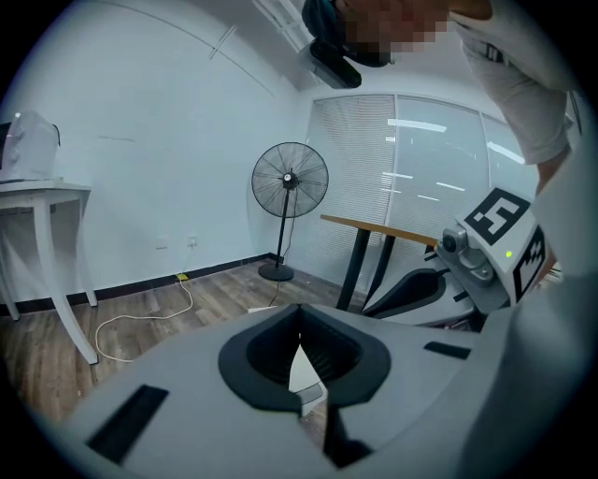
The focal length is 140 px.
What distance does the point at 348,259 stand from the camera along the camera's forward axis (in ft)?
5.26

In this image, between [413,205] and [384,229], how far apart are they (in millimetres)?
1229

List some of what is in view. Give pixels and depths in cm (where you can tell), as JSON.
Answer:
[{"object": "wooden-topped table", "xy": [383, 229], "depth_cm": 44.7}, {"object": "standing fan", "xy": [289, 182], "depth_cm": 143.1}, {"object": "white cable", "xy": [133, 317]}, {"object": "bin", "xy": [304, 375]}]

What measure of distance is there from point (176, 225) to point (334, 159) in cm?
180.6

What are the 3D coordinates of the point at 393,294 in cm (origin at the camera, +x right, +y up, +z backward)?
(10.2, -6.2, -13.1)

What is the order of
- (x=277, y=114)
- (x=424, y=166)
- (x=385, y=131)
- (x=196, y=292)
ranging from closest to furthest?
(x=196, y=292)
(x=424, y=166)
(x=385, y=131)
(x=277, y=114)

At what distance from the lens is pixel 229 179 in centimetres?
128.0

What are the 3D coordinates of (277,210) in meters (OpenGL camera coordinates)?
(-0.249, 0.296, -1.495)

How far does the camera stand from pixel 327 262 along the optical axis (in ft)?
5.67

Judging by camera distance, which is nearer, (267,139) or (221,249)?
(221,249)

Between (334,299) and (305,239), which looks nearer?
(334,299)

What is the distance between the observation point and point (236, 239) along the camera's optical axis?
1542mm

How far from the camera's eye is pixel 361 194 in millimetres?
1488

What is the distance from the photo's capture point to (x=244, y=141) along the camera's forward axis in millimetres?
1286

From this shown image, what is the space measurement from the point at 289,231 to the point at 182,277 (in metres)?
1.36

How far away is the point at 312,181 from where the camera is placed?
4.606ft

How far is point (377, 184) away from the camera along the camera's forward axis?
139.4 centimetres

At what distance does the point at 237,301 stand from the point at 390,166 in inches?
78.50
